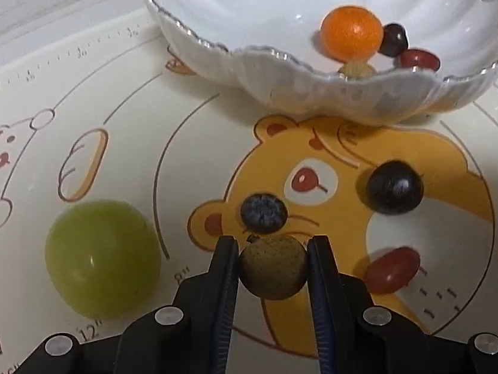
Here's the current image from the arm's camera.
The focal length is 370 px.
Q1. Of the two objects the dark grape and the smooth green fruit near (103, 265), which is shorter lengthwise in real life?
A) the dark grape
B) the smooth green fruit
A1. A) the dark grape

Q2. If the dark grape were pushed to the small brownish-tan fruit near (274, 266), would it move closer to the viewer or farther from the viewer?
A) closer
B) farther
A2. A) closer

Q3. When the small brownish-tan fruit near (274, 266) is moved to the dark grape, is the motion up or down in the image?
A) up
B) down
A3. A) up

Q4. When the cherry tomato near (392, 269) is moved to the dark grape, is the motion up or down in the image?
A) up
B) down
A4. A) up

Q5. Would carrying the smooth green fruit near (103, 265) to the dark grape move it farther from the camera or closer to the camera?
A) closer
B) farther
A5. B) farther

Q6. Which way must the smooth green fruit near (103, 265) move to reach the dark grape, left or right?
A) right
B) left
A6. A) right

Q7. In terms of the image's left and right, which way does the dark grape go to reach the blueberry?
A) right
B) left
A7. B) left

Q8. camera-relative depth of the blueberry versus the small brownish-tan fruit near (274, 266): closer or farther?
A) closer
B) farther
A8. B) farther

